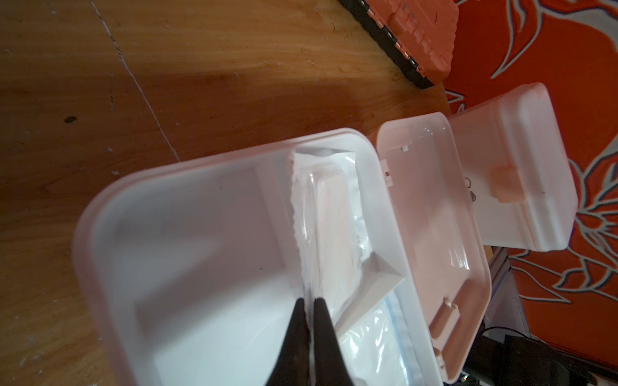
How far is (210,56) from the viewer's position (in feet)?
0.75

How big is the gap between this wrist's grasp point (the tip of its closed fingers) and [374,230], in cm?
8.9

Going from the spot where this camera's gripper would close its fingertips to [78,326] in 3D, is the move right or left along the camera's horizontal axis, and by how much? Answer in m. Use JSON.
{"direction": "left", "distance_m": 0.170}

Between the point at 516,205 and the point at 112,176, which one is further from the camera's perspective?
the point at 516,205

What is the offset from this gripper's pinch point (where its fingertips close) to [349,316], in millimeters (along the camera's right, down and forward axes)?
(25, 32, 53)

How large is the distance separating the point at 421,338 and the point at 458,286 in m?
0.14

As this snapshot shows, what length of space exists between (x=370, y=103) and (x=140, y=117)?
0.30 metres

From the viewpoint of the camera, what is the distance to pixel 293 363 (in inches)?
2.43

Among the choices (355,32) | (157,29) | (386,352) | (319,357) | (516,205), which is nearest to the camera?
(319,357)

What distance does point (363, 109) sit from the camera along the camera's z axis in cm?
34.2

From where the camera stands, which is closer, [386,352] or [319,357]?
[319,357]

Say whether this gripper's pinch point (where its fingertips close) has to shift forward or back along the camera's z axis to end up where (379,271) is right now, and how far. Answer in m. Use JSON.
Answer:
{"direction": "forward", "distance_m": 0.073}

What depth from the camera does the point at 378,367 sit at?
0.541ft

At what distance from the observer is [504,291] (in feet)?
1.71

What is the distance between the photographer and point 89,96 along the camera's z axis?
175 mm

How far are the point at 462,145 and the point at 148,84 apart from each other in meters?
0.40

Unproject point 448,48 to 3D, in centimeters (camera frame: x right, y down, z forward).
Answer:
(24.6, -23.6, 39.2)

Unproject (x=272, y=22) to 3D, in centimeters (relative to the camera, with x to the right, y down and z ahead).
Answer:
(-5.1, -19.4, 27.3)

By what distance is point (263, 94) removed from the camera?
0.26m

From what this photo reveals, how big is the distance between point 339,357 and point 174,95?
0.24 metres

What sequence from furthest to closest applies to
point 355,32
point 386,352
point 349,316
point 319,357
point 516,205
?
point 355,32, point 516,205, point 386,352, point 349,316, point 319,357

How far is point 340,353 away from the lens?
6.6 centimetres

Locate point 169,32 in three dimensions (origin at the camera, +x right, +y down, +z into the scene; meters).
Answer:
(-0.139, -0.140, 0.210)

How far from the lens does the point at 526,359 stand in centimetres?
31.4

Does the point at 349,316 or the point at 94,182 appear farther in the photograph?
the point at 94,182

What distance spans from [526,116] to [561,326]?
0.56 m

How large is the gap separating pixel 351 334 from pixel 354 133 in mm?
132
